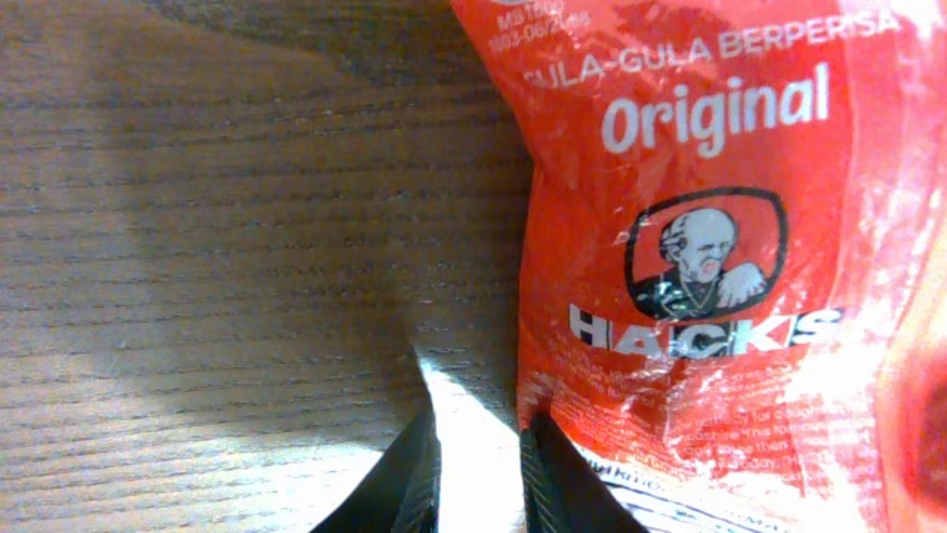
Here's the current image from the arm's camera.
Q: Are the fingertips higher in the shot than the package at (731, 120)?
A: No.
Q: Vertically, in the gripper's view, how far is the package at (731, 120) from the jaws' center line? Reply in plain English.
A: The gripper's vertical error to the package at (731, 120), expressed in its own frame, is 6 centimeters up.
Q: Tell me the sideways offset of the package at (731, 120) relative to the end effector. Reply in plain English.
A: Centering the tool tip on the package at (731, 120) calls for a sideways translation of 3 centimeters right.
